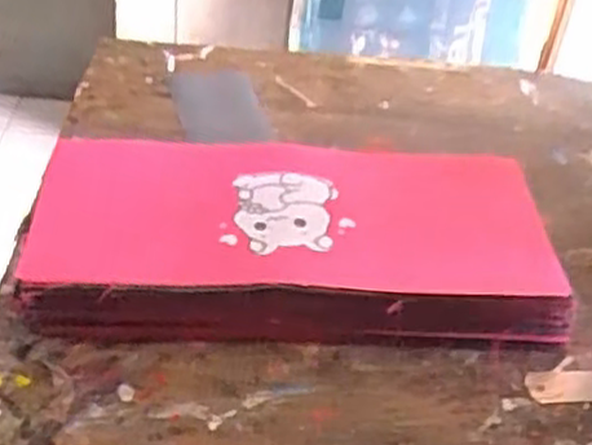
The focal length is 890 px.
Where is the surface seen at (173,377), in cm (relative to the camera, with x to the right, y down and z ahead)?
(-7.7, 9.7, 55.2)

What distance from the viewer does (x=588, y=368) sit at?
0.596m

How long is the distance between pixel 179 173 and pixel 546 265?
0.864 ft

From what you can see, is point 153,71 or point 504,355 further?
point 153,71

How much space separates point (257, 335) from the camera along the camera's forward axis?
0.573m

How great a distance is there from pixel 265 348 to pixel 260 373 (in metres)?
0.019

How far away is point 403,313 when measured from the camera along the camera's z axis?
22.39 inches

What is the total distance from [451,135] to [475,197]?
17.9 cm

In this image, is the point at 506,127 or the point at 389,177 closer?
the point at 389,177

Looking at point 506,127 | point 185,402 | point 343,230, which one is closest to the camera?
point 185,402

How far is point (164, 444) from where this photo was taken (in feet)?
1.677

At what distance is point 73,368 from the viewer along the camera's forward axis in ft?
1.798

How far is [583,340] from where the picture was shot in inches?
24.21

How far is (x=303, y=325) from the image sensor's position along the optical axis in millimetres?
568

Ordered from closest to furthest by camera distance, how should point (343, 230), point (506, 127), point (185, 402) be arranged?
point (185, 402)
point (343, 230)
point (506, 127)

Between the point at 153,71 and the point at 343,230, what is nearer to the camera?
the point at 343,230

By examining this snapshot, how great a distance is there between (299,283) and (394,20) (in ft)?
3.304

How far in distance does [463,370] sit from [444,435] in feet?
0.178

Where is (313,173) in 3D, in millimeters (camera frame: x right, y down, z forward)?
(13, -35, 661)

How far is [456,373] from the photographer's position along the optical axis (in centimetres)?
57.0

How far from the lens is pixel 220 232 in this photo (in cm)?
60.3

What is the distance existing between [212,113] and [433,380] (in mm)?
375

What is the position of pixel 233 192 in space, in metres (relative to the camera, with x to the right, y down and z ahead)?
(-0.045, -0.021, 0.639)
